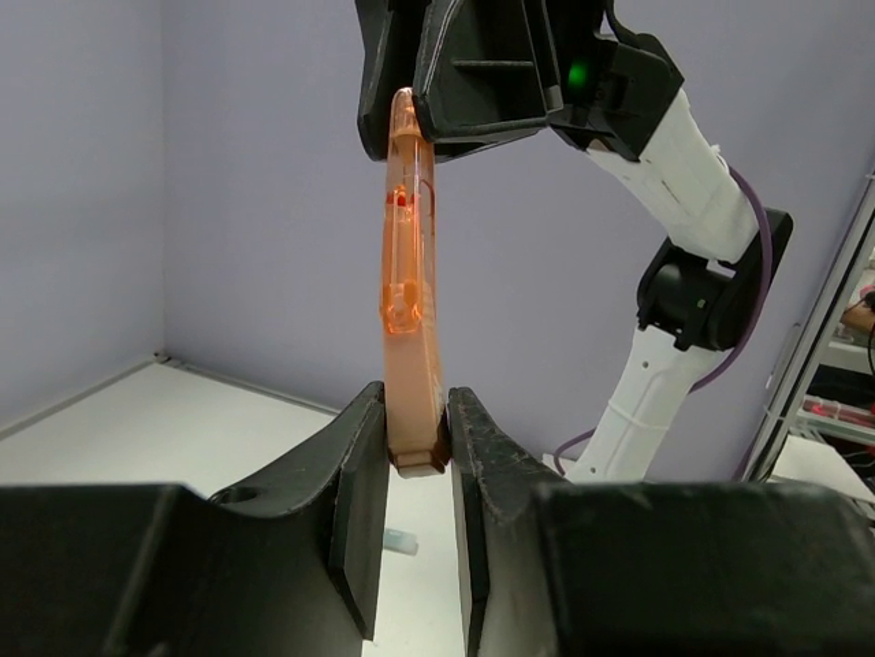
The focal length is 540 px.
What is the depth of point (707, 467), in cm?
84.1
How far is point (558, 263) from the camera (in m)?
0.789
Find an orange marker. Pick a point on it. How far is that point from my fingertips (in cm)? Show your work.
Where the fingertips would meet: at (420, 394), depth ≈ 14.9 cm
Orange marker: at (412, 356), depth ≈ 12.5 cm
Forward = object depth − fingertip depth = 12.5 − 14.9 = -2.4 cm
Right of the fingertips ≈ -0.1 cm
Down from the fingertips ≈ -1.1 cm
Straight-line distance = √(forward² + right² + down²) = √((-2.4)² + (-0.1)² + (-1.1)²) = 2.6 cm
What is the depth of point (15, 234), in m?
0.675
